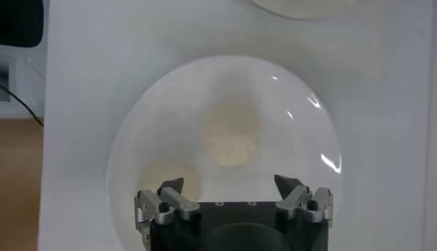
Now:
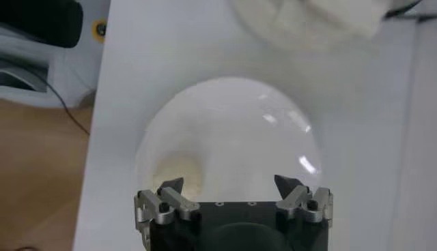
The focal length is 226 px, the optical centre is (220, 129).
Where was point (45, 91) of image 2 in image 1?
[8, 100]
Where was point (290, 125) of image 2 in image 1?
[301, 113]
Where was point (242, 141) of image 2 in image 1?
[242, 137]
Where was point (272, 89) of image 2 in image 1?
[276, 68]
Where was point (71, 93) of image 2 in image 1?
[39, 99]
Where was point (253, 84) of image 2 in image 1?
[252, 64]
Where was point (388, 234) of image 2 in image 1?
[420, 232]
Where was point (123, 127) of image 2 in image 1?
[87, 133]
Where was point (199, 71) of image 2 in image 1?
[180, 53]
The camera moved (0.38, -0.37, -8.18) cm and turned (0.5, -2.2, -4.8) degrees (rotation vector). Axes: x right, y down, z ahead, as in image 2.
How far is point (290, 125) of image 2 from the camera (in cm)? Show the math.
Same point in image 1: (301, 113)
Lens distortion: small
Corrected for the turn = (301, 113) rotated by (-0.5, 2.2, 4.8) degrees = (312, 122)
Disparity in x = 312 - 290 = 22 px
Pixels from centre = 312 - 220 = 92 px
Depth = (focal length * move right - pixels from centre * move ahead) / disparity = (226 * 0.38 - 92 * (-8.18)) / 22 = (85.88 - (-752.56)) / 22 = 838.44 / 22 = 38.1 cm
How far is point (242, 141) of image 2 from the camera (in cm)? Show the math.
Same point in image 1: (242, 137)
Lens distortion: small
Corrected for the turn = (242, 137) rotated by (-0.5, 2.2, 4.8) degrees = (250, 141)
Disparity in x = 250 - 242 = 8 px, too small to triangulate
Depth ≈ 38.8 cm
